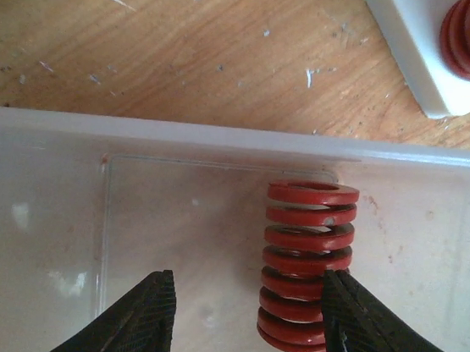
How should I move, left or right, to get my gripper in line with the red coil spring at (306, 271)? Reply in plain English. right
What's the camera depth reading for the red coil spring at (306, 271)? Reply in plain English. It's roughly 9.5 centimeters from the lens.
